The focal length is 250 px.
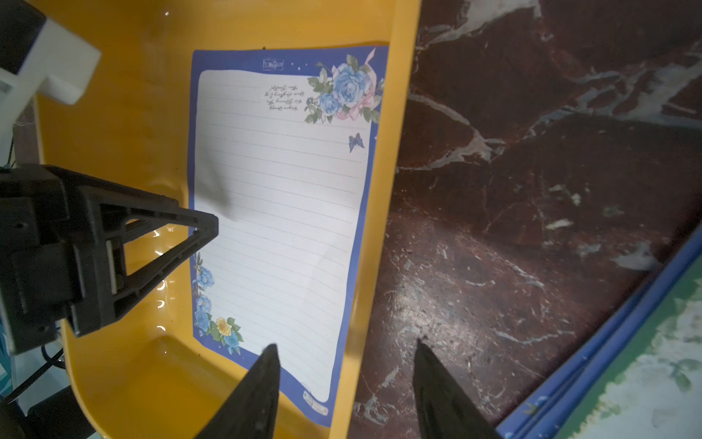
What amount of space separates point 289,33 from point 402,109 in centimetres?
12.7

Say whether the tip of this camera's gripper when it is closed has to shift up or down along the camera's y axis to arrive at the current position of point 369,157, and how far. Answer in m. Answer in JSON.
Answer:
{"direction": "up", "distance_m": 0.084}

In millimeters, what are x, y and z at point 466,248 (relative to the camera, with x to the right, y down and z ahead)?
(73, 18, 148)

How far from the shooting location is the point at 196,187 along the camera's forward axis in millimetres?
208

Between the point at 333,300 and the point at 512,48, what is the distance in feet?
0.562

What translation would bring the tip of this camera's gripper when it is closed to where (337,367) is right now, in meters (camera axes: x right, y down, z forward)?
(-0.006, 0.051, 0.083)

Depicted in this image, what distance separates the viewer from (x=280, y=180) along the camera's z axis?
0.178 m

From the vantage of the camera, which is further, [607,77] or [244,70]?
[244,70]

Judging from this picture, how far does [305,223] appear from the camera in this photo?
175mm

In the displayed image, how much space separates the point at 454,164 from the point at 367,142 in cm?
5.2

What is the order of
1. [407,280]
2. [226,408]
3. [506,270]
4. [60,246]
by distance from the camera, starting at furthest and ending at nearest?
[407,280] > [506,270] > [60,246] > [226,408]

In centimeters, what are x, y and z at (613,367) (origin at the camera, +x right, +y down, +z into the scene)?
(13.5, 7.1, 12.4)

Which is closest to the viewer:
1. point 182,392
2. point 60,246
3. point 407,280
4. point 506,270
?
point 60,246

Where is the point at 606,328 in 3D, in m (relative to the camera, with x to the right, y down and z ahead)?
(0.133, 0.053, 0.125)

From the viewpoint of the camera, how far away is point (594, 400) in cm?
12.9

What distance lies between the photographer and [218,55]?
0.185 metres

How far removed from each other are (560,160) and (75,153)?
0.315m

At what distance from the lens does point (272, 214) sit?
0.186 metres

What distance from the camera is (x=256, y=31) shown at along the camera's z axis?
0.563 ft

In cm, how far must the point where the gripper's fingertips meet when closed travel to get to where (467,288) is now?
9.4

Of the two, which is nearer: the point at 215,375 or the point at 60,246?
the point at 60,246

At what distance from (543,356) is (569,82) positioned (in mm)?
138

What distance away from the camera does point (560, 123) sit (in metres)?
0.123

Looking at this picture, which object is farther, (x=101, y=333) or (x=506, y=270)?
(x=101, y=333)

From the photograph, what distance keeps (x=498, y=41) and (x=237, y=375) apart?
0.305 meters

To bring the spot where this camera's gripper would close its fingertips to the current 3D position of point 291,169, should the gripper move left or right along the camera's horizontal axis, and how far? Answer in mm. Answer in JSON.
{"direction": "left", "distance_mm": 38}

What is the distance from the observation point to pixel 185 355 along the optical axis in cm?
25.3
